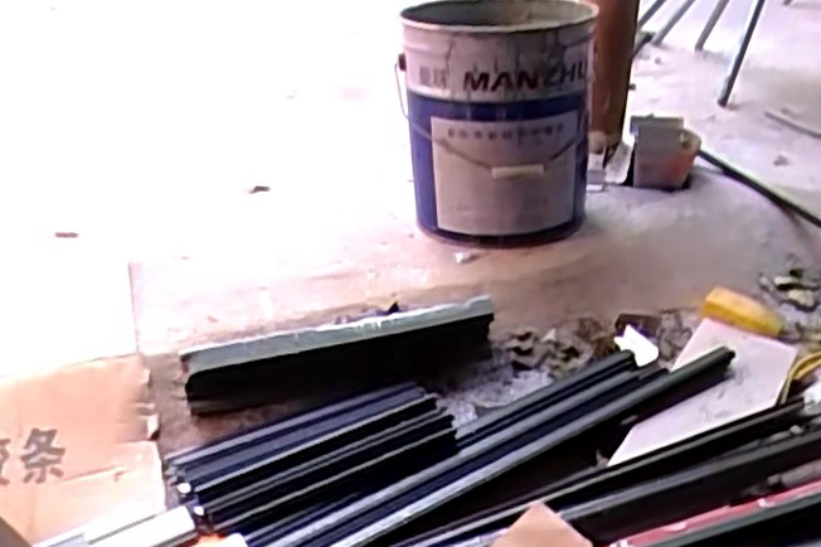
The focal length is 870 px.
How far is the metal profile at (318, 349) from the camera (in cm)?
102.8
